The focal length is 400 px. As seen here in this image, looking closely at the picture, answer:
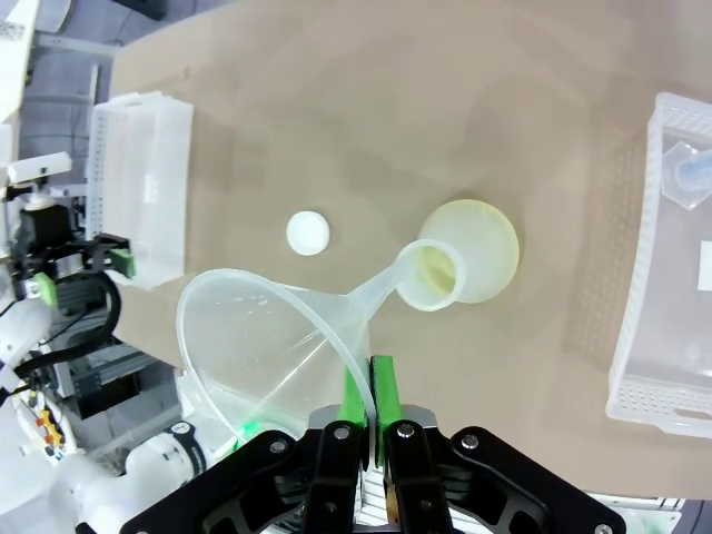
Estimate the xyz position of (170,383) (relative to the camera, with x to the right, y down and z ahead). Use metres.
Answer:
(-1.143, 0.668, 2.187)

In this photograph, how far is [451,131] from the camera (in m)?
0.395

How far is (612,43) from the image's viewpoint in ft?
0.998

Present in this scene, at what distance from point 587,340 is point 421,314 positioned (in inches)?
7.34

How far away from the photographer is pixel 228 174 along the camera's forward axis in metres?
0.527

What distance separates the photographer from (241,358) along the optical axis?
176 millimetres

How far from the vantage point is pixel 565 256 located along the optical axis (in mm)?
367

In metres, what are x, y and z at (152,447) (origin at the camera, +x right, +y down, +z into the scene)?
(-0.388, 0.329, 0.636)

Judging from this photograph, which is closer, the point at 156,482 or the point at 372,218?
the point at 372,218

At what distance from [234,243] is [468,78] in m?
0.370

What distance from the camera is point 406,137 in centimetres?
41.6

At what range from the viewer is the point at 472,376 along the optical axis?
1.404 feet

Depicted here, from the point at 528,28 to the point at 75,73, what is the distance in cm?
330.9

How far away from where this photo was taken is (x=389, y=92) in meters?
0.414

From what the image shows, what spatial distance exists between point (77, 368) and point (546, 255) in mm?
1936

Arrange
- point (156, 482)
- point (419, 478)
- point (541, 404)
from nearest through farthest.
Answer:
1. point (419, 478)
2. point (541, 404)
3. point (156, 482)

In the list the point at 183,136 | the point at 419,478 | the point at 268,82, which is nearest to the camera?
the point at 419,478

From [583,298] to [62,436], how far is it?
1.978 meters

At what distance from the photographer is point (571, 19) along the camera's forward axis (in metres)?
0.317

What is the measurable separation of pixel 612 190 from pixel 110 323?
688mm

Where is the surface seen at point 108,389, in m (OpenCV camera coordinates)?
(-1.509, 0.703, 2.014)

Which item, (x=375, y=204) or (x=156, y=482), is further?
(x=156, y=482)

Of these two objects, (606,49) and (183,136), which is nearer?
(606,49)
